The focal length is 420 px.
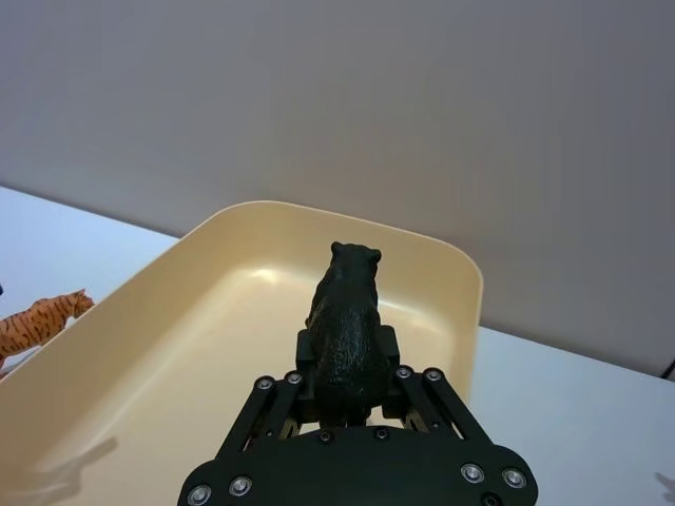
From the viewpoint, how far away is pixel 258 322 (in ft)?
1.277

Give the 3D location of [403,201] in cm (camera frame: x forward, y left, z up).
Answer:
(37.0, -5.7, 4.6)

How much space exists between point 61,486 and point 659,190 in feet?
1.497

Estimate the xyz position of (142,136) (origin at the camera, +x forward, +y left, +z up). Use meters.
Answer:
(0.431, 0.206, 0.122)

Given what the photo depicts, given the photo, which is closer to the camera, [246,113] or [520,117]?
[520,117]

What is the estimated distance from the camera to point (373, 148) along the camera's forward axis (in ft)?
1.155

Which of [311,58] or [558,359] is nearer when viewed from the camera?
[311,58]

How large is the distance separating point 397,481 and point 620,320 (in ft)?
1.140

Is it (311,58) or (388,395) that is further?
(311,58)

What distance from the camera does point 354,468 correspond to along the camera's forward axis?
0.104 meters

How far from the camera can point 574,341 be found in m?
0.384

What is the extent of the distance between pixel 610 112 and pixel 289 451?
30.0 cm

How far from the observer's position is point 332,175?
0.380 m

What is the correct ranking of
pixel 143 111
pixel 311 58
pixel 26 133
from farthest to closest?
1. pixel 26 133
2. pixel 143 111
3. pixel 311 58

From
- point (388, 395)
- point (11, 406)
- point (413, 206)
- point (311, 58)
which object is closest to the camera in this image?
point (388, 395)

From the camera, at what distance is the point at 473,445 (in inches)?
4.33

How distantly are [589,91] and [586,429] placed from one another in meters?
0.251

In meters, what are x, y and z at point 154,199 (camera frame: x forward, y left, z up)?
(0.478, 0.214, 0.062)

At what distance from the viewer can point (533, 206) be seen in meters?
0.332

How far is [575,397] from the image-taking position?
340 millimetres

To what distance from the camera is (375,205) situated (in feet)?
1.250

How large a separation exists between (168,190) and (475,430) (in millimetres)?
428

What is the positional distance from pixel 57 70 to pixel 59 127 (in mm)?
68
